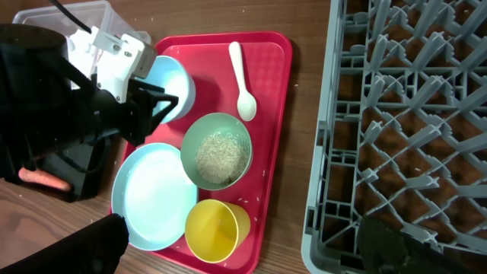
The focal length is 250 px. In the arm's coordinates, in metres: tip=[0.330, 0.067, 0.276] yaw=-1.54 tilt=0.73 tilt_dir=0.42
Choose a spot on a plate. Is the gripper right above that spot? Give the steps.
Plate: pixel (154, 192)
Where the gripper would land: (304, 205)
Offset right in the picture ≈ -0.264 m
Offset up in the picture ≈ 0.016 m
Picture right, in the arm's axes = (cos(yaw), sin(yaw)) = (cos(-1.54), sin(-1.54)) = (0.031, -1.000)
Picture up, in the arm's axes = (-sin(yaw), cos(yaw)) = (1.000, 0.031)
Move = offset right · picture right + offset up · picture up = -0.264 · (0.031, -1.000) + 0.016 · (1.000, 0.031) = (0.008, 0.264) m
New position = tip + move = (0.330, 0.067) + (0.008, 0.264) = (0.338, 0.331) m
Length of the move = √(0.008² + 0.264²) = 0.264 m
Lined up (within 0.02 m)? 0.264 ≥ 0.02, so no
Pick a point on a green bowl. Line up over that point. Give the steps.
Green bowl: pixel (218, 122)
Where the gripper would land: (304, 205)
Offset right in the picture ≈ -0.126 m
Offset up in the picture ≈ 0.128 m
Picture right, in the arm's axes = (cos(yaw), sin(yaw)) = (cos(-1.54), sin(-1.54)) = (0.031, -1.000)
Picture up, in the arm's axes = (-sin(yaw), cos(yaw)) = (1.000, 0.031)
Move = offset right · picture right + offset up · picture up = -0.126 · (0.031, -1.000) + 0.128 · (1.000, 0.031) = (0.124, 0.130) m
New position = tip + move = (0.330, 0.067) + (0.124, 0.130) = (0.454, 0.197) m
Length of the move = √(0.124² + 0.130²) = 0.180 m
Lined up to begin with (within 0.02 m)? 0.180 ≥ 0.02, so no
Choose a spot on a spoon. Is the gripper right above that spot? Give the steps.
Spoon: pixel (246, 102)
Where the gripper would land: (304, 205)
Offset right in the picture ≈ -0.086 m
Offset up in the picture ≈ 0.164 m
Picture right, in the arm's axes = (cos(yaw), sin(yaw)) = (cos(-1.54), sin(-1.54)) = (0.031, -1.000)
Picture up, in the arm's axes = (-sin(yaw), cos(yaw)) = (1.000, 0.031)
Move = offset right · picture right + offset up · picture up = -0.086 · (0.031, -1.000) + 0.164 · (1.000, 0.031) = (0.161, 0.091) m
New position = tip + move = (0.330, 0.067) + (0.161, 0.091) = (0.491, 0.158) m
Length of the move = √(0.161² + 0.091²) = 0.185 m
Lined up (within 0.02 m)? 0.185 ≥ 0.02, so no
